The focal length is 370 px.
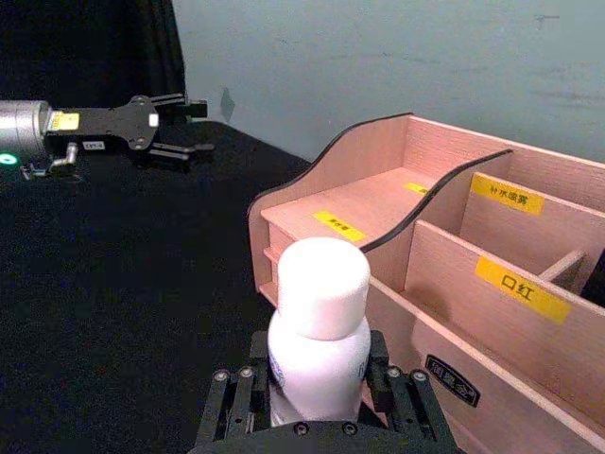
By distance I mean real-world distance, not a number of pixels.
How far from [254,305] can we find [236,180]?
0.289 metres

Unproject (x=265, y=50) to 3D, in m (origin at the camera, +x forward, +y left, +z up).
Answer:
(0.650, 0.062, 0.310)

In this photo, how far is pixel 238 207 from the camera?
499 millimetres

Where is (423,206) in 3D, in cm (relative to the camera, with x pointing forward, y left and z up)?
(25.2, -8.3, 1.4)

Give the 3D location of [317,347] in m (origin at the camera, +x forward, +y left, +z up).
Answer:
(0.129, -0.006, -0.042)

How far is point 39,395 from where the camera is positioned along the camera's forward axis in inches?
10.17

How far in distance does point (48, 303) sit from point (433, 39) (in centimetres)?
47.1

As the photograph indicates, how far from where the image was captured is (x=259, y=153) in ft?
2.242

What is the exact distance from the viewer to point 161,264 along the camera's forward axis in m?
0.391

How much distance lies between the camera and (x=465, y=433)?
18.9 cm

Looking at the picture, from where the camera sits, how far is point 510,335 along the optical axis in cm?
21.4

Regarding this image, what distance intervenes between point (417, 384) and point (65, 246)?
1.406 feet

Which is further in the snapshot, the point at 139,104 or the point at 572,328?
the point at 139,104

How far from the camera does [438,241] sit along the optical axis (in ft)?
0.782

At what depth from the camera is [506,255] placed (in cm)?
26.6

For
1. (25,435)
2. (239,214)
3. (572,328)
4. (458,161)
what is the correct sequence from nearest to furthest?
(572,328), (25,435), (458,161), (239,214)

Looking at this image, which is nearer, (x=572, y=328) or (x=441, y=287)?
(x=572, y=328)

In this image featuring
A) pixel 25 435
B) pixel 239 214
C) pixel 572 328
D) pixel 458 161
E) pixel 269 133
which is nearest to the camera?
pixel 572 328

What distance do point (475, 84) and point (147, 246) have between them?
0.394 m

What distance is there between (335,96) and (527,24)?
0.882 ft

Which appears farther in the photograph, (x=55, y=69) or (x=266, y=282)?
(x=55, y=69)

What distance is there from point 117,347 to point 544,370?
29.5 centimetres

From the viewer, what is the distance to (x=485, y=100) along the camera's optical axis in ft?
1.243
